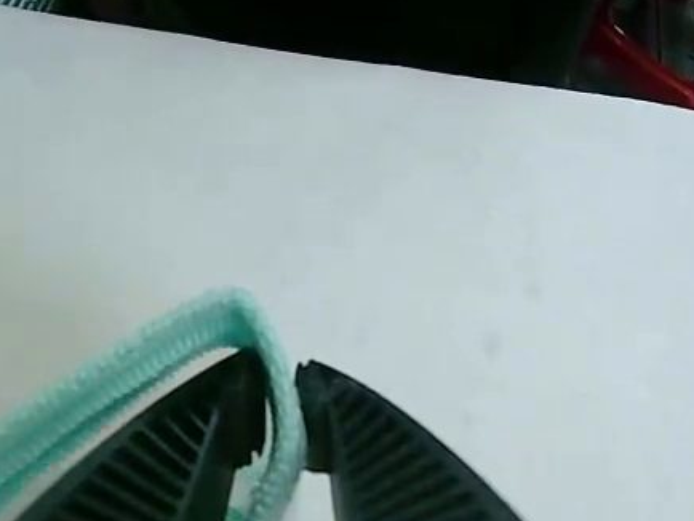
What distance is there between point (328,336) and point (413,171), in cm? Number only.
7.8
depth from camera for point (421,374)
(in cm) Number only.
28.6
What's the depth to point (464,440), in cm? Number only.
28.2
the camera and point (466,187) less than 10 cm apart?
No.
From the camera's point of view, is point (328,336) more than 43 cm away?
No.
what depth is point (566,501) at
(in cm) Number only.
27.8
